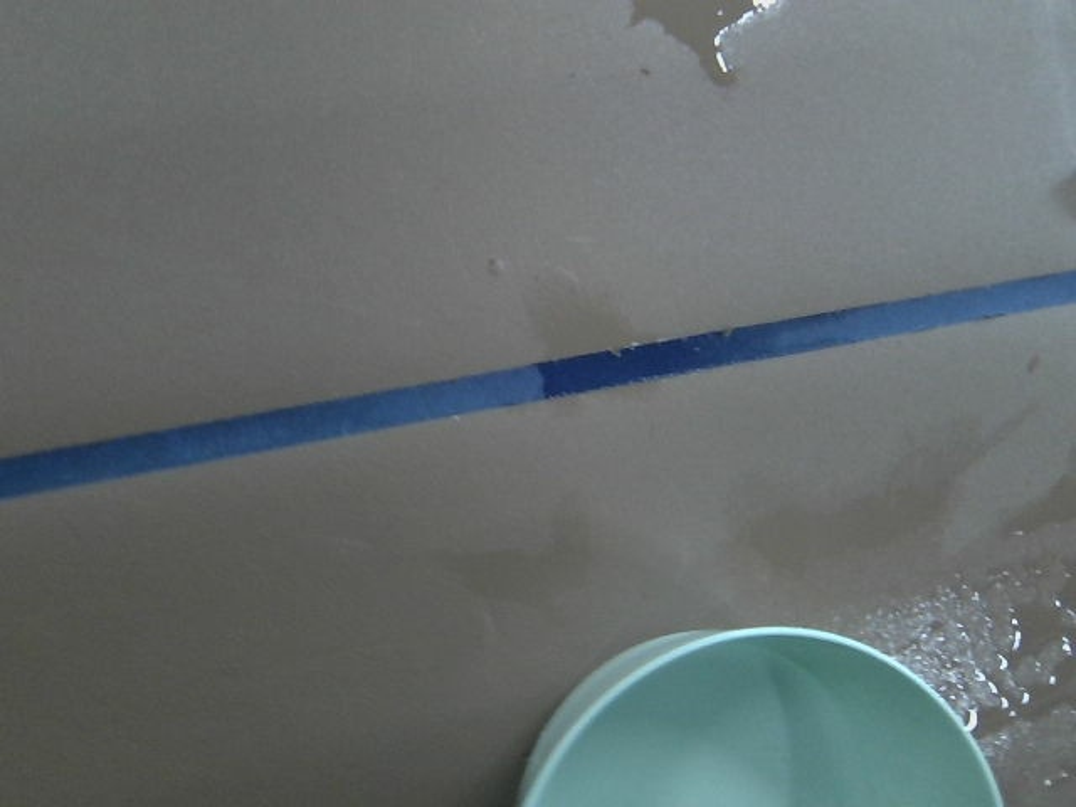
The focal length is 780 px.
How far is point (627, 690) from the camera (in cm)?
20.1
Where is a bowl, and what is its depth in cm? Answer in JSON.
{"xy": [760, 715], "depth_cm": 20.9}
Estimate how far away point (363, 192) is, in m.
0.202
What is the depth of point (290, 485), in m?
0.196
